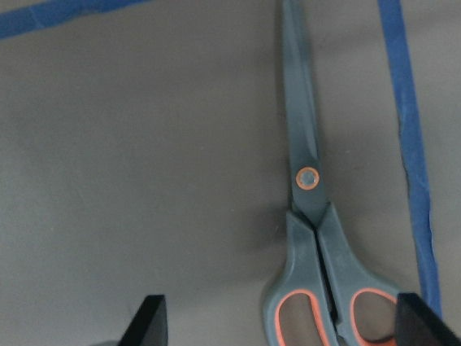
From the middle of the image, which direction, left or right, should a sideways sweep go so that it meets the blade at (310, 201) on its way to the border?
right
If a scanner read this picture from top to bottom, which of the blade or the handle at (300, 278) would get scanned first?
the blade
